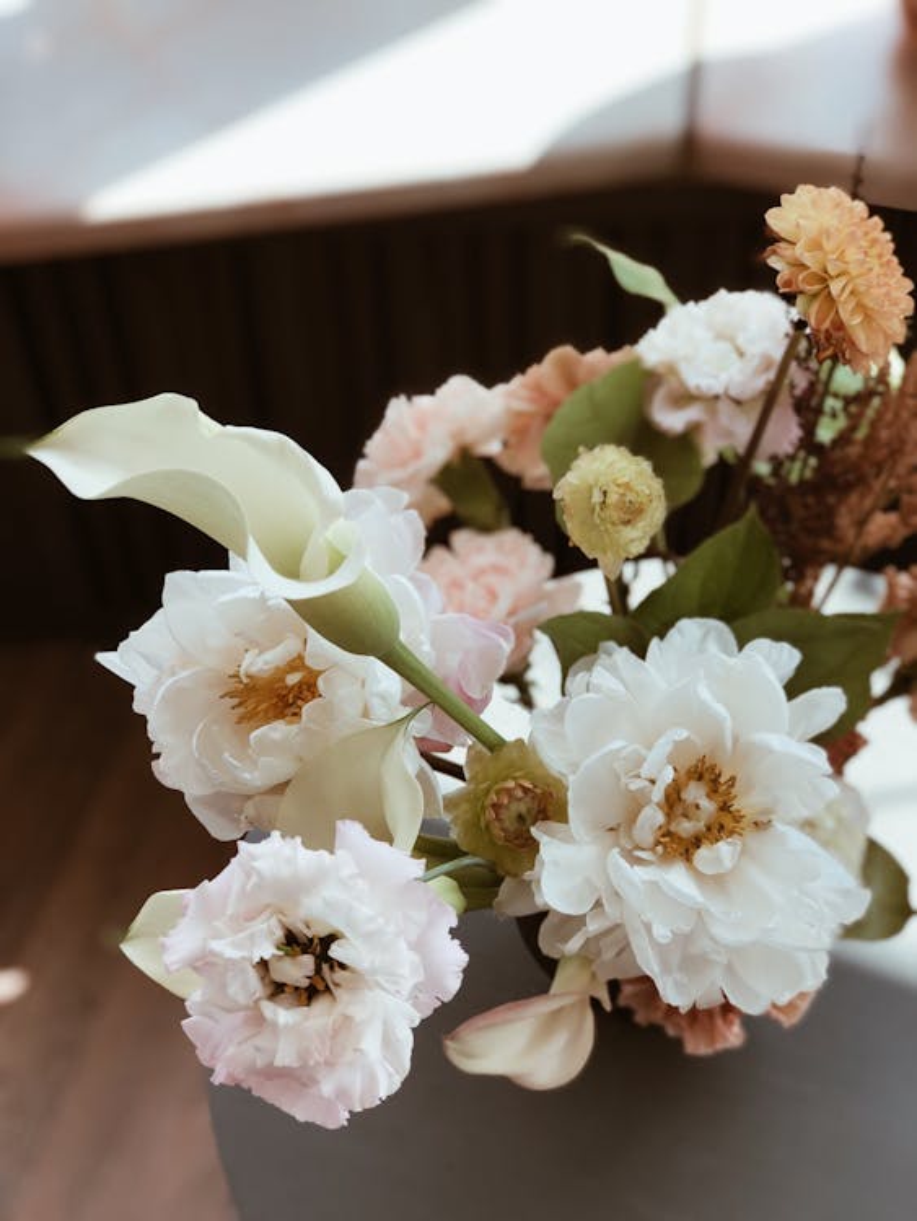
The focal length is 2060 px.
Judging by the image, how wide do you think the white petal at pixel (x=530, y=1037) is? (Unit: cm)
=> approx. 2.7 centimeters
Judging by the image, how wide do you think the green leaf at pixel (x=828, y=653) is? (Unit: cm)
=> approx. 4.6 centimeters
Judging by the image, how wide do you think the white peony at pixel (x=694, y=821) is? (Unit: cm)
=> approx. 10.7 centimeters
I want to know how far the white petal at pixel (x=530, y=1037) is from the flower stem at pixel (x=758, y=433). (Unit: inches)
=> approx. 9.5 inches
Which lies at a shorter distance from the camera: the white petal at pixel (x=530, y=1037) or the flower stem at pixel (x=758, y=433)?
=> the white petal
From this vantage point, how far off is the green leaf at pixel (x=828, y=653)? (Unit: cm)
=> approx. 69.8 centimeters
